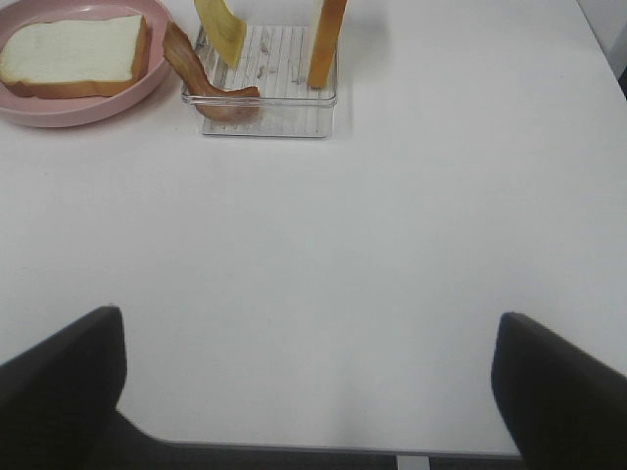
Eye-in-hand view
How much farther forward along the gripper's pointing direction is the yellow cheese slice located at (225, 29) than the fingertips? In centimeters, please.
about 43.4 centimeters

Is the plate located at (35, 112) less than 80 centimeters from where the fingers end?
yes

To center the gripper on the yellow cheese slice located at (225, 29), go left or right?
left

